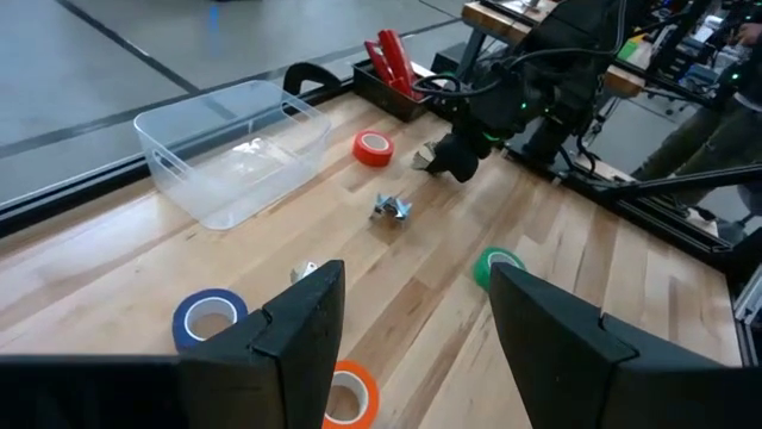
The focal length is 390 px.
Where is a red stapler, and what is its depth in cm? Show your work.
Position in the image: (393, 66)
Opposite edges: (377, 74), (409, 60)
Span in the image = sqrt((409 - 377)^2 + (74 - 60)^2) = 35 px
Physical span: about 6.7 cm
Distance = focal length * physical span / span in the image = 390 * 6.7 / 35 = 74.7 cm
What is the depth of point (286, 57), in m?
2.933
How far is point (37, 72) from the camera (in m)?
2.010
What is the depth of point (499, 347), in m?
0.424
